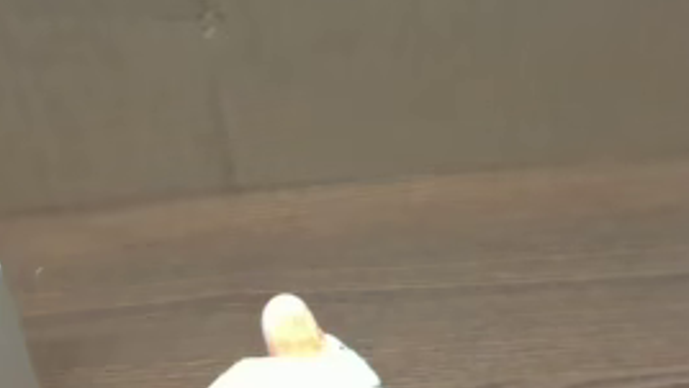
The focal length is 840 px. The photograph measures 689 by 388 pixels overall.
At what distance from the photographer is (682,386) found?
39.4cm

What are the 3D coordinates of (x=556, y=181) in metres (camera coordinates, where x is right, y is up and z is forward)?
(0.153, 0.009, 0.612)

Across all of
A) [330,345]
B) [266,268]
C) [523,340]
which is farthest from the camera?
[266,268]

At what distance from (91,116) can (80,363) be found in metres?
0.220

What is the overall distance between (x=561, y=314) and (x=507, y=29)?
0.218 meters

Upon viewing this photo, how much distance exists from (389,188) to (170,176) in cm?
16.6

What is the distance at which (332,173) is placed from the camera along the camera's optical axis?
2.062ft

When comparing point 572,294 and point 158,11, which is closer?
point 572,294

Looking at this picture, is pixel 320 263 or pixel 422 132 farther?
pixel 422 132

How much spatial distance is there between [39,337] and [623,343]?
329 mm

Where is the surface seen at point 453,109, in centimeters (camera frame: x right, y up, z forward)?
(7.8, 6.1, 60.6)

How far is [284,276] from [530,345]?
0.164 metres

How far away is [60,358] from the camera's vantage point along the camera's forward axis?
0.465 metres

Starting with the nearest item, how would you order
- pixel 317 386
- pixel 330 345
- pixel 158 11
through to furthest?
1. pixel 317 386
2. pixel 330 345
3. pixel 158 11

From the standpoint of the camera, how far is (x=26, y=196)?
640 millimetres

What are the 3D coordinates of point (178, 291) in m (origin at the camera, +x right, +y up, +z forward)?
(-0.105, -0.062, 0.520)

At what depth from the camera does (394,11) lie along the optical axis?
578 mm

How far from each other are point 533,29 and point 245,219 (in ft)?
0.794

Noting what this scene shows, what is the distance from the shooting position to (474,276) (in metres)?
0.502

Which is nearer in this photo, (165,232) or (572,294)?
(572,294)

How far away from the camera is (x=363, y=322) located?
0.469 metres

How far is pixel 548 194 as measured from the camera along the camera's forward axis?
1.951ft

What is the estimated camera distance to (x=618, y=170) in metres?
0.619
